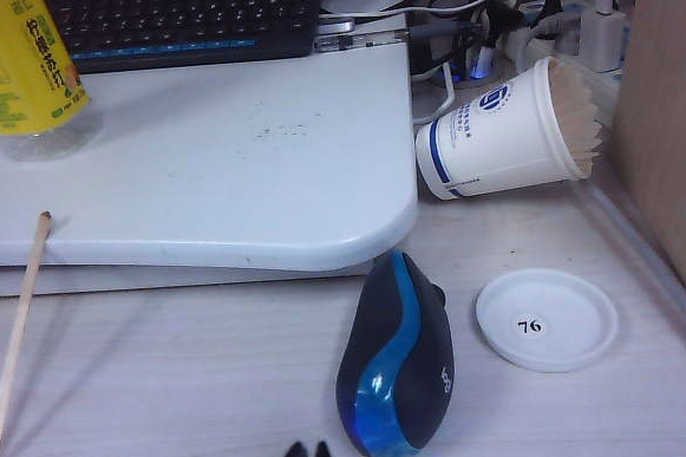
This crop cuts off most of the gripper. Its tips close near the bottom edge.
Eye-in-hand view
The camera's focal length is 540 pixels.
> sideways offset the paper cup vs gripper
right 8.3 centimetres
> sideways offset the stick vs gripper
left 17.2 centimetres
> sideways offset the bottle seen at (40, 115) vs gripper
left 20.4 centimetres
> Compute the distance along the gripper's forward axis from the finger tips to the bottle seen at (40, 115).
27.0 centimetres
> How far ahead of the fingertips is the paper cup, measured along the gripper's pointing direction?
23.2 centimetres
> What is the depth gap between the gripper fingertips and the stick, along the approach direction only?
19.4 centimetres
